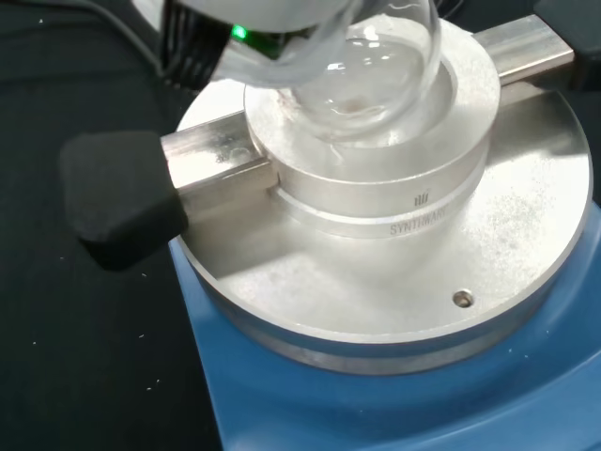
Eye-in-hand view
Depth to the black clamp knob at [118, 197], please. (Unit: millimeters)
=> 163 millimeters
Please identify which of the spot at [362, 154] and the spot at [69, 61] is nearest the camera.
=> the spot at [362, 154]
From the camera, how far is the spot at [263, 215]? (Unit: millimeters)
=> 185 millimeters
